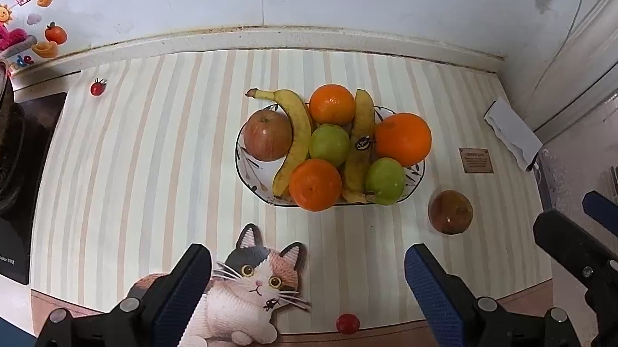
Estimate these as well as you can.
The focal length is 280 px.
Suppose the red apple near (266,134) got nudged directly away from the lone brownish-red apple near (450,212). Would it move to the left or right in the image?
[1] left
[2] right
[1] left
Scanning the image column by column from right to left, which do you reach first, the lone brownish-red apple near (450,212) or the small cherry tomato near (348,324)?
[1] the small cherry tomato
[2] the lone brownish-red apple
[2] the lone brownish-red apple
